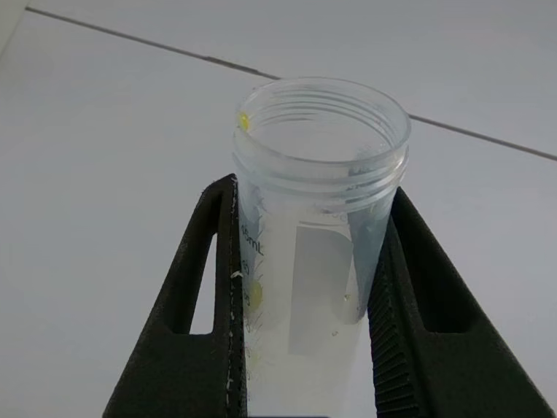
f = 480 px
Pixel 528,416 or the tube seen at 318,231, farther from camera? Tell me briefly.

My answer is the tube seen at 318,231.

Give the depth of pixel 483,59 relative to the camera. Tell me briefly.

That's 45.7 centimetres.

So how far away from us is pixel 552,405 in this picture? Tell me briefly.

It's roughly 34.9 centimetres from the lens.

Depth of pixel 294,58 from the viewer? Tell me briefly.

That's 41.3 centimetres.

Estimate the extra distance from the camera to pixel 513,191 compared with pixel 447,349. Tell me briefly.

The gap is 30.3 centimetres.

